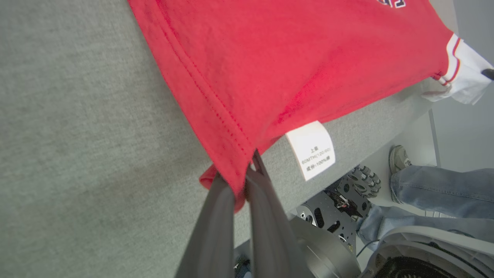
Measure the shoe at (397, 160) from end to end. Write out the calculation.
Actual size ≈ 16.2 cm
Opposite edges: (392, 147), (401, 169)
Size in the image = √((401 - 392)² + (169 - 147)²) = 24 px
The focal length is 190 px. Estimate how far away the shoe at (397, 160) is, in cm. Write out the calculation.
Distance = focal length × actual size / size in the image = 190 × 16.2 / 24 = 128.2 cm
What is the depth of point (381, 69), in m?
0.205
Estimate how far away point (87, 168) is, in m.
0.114
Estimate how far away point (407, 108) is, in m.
0.314
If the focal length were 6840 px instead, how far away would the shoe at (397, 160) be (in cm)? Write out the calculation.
Distance = focal length × actual size / size in the image = 6840 × 16.2 / 24 = 4617.0 cm
